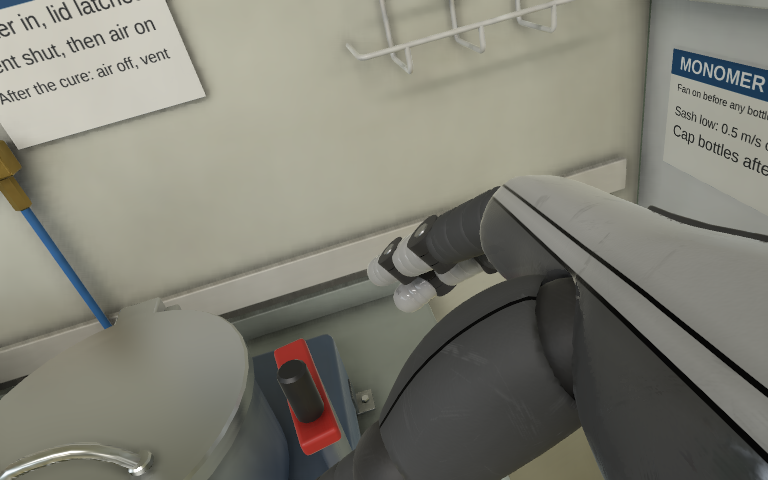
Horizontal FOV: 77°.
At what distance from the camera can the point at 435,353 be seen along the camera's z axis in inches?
3.54

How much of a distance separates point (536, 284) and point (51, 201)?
2.110ft

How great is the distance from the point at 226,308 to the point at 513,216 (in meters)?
0.63

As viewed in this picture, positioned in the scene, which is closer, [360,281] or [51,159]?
[51,159]

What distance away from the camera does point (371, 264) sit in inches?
8.23

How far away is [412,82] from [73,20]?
36.0cm

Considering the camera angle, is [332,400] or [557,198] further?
[332,400]

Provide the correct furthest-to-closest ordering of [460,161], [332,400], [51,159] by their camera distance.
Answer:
[460,161] → [51,159] → [332,400]

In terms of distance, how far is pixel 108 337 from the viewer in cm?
43.4

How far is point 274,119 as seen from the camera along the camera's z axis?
57.8 cm

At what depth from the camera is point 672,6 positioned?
568 millimetres

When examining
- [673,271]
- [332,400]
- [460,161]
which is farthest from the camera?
[460,161]

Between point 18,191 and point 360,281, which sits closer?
point 18,191

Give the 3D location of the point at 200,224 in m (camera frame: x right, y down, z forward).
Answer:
(-0.236, -0.020, 0.625)

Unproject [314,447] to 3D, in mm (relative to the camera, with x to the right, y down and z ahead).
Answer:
(-40, 120, 283)

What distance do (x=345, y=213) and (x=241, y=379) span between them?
13.39 inches

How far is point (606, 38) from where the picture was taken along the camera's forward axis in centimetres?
61.3

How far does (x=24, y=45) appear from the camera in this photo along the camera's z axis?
48.5 cm

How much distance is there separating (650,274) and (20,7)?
60.3 centimetres

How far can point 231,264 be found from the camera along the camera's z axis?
663 millimetres

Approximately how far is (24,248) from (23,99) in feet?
0.62

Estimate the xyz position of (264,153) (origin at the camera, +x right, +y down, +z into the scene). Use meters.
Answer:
(-0.146, -0.106, 0.596)

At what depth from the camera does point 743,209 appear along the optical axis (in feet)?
1.82
